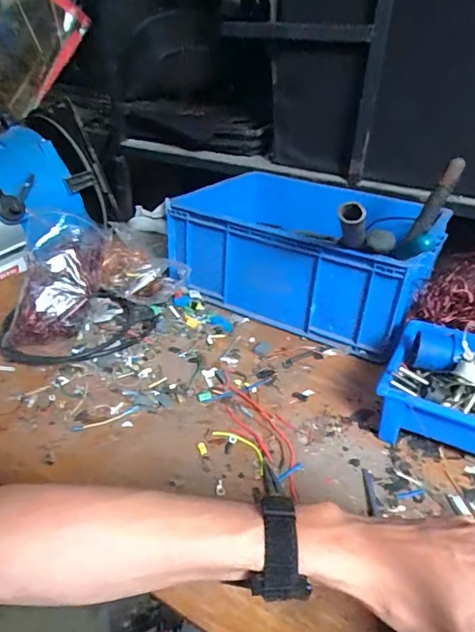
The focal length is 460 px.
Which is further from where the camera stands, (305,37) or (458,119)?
(305,37)

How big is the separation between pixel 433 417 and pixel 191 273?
1.725 feet

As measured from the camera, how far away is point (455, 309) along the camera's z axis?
767mm

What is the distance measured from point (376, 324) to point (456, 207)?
1.418ft

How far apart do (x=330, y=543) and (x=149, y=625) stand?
1041mm

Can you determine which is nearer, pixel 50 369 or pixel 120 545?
pixel 120 545

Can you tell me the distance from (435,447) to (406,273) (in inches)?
10.13

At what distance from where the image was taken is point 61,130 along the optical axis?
4.505ft

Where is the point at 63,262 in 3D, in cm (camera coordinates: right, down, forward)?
(-29.3, -9.1, 77.6)

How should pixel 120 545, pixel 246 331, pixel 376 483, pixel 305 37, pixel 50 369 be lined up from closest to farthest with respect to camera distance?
pixel 120 545 < pixel 376 483 < pixel 50 369 < pixel 246 331 < pixel 305 37

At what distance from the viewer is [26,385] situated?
2.365 ft

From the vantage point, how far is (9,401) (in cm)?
68.6

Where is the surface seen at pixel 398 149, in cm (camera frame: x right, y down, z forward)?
(37.1, -38.3, 105.7)

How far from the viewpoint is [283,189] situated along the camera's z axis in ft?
3.756

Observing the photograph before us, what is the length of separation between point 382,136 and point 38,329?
836 millimetres

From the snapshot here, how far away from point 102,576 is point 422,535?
20.7 centimetres

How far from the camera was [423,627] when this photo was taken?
0.899 feet

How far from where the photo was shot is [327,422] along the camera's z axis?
26.48 inches

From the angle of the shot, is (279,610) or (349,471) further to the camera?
(349,471)

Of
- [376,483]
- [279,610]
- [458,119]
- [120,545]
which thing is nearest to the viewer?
[120,545]

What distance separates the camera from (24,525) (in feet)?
0.942

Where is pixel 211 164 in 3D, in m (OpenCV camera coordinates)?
(-0.079, -0.456, 1.384)

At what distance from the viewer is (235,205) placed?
1.173 m
